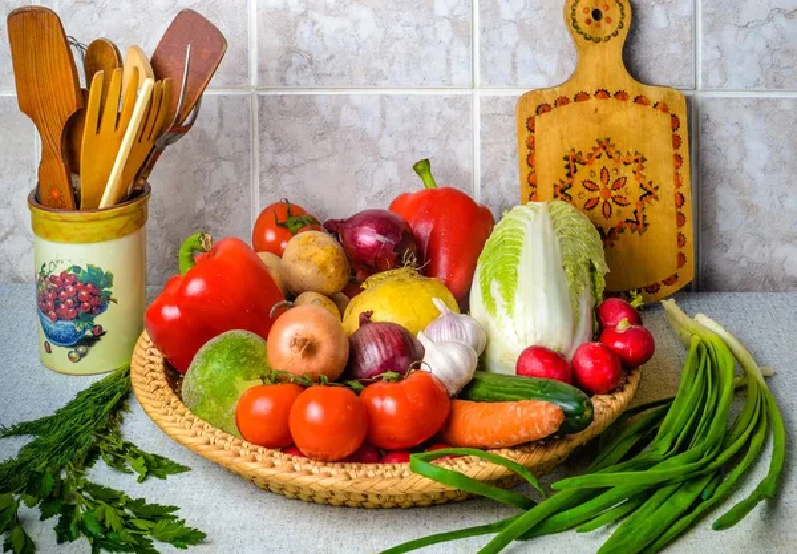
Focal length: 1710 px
**Question:** depth check: the wicker basket vs the ceramic utensil holder, which is farther
Use a full sentence.
**Answer:** Of the wicker basket and the ceramic utensil holder, the camera is farther from the ceramic utensil holder.

**Question:** depth check: the cucumber vs the red bell pepper at (445,230), which is farther
Use a full sentence.
**Answer:** Of the cucumber and the red bell pepper at (445,230), the camera is farther from the red bell pepper.

**Question:** Need depth of the wooden fork at (104,134) from the camera. I need it in centimeters. Use a full sentence.
**Answer:** The wooden fork at (104,134) lies at roughly 154 centimetres from the camera.

**Question:** Distance between the ceramic utensil holder at (89,283) and the red bell pepper at (445,230) please
I need it in centimeters. Use a full sentence.
**Answer:** The ceramic utensil holder at (89,283) and the red bell pepper at (445,230) sit about 35 centimetres from each other.

**Question:** Find the distance between the surface at (79,191) and the camera. I need it in centimeters. Use a full sentence.
**Answer:** In camera coordinates, the surface at (79,191) has a depth of 158 centimetres.

**Question:** how far away is the wooden kitchen utensil at (45,92) from the camera in this shot
I need it in centimeters. Use a full sentence.
**Answer:** In camera coordinates, the wooden kitchen utensil at (45,92) has a depth of 154 centimetres.

